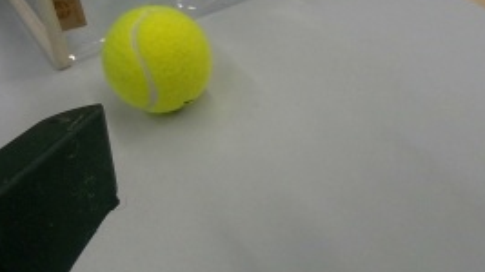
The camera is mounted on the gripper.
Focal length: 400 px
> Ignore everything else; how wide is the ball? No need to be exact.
62 millimetres
